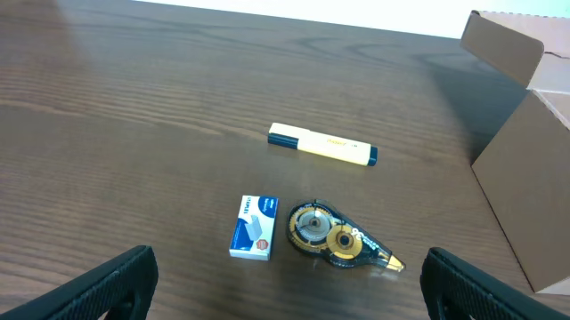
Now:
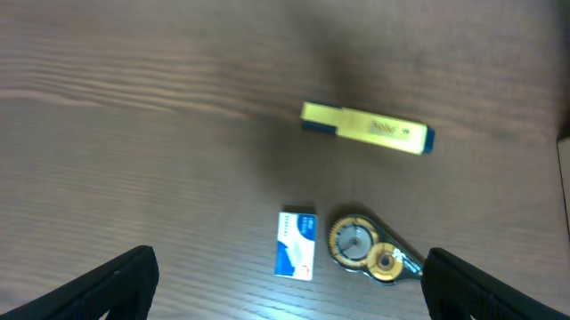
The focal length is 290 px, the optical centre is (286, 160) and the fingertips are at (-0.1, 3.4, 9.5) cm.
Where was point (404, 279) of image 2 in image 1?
[365, 258]
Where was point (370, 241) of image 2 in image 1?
[329, 223]
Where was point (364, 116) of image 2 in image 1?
[321, 134]
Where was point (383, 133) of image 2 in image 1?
[336, 146]
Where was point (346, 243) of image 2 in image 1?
[306, 224]
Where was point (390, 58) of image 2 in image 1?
[339, 110]
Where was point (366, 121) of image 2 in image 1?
[322, 137]
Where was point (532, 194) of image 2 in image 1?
[463, 200]
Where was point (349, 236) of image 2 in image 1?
[309, 216]
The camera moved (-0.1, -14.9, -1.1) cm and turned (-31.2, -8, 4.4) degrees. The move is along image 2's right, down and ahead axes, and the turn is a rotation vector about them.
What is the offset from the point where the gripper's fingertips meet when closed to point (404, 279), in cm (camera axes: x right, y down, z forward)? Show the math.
Match in image 1: (365, 258)
Lens distortion: small
Corrected for the turn = (365, 258) rotated by (31.2, 8, -4.4) degrees = (410, 88)
Parallax in y = 88 − 279 = -191 px
Pixels from centre = 88 − 160 = -72 px
Depth = (focal length × move down − pixels from centre × move ahead) / parallax = (290 × (-14.9) − (-72) × (-1.1)) / (-191) = (-4321 − 79.2) / (-191) = -4400.2 / (-191) = 23.0 cm
Right of the camera = (x − centre x) × depth / focal length = (404 − 286) × 23.0 / 290 = 9.4 cm
Down from the camera = (y − centre y) × depth / focal length = (279 − 160) × 23.0 / 290 = 9.4 cm
From the fingertips = (right, down, depth) − fingertips = (9.4, 9.4, 23.0) − (-0.1, 3.4, 9.5) = (9.5, 6.0, 13.5) cm
Between the fingers? no
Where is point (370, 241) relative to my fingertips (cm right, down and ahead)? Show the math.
Match in image 1: (329, 223)
Lens distortion: small
Corrected for the turn = (329, 223) rotated by (31.2, 8, -4.4) degrees = (374, 54)
Parallax in y = 54 − 241 = -187 px
Pixels from centre = 54 − 160 = -106 px
Depth = (focal length × move down − pixels from centre × move ahead) / parallax = (290 × (-14.9) − (-106) × (-1.1)) / (-187) = (-4321 − 116.6) / (-187) = -4437.6 / (-187) = 23.7 cm
Right of the camera = (x − centre x) × depth / focal length = (370 − 286) × 23.7 / 290 = 6.9 cm
Down from the camera = (y − centre y) × depth / focal length = (241 − 160) × 23.7 / 290 = 6.6 cm
From the fingertips = (right, down, depth) − fingertips = (6.9, 6.6, 23.7) − (-0.1, 3.4, 9.5) = (7.0, 3.2, 14.2) cm
Between the fingers? no
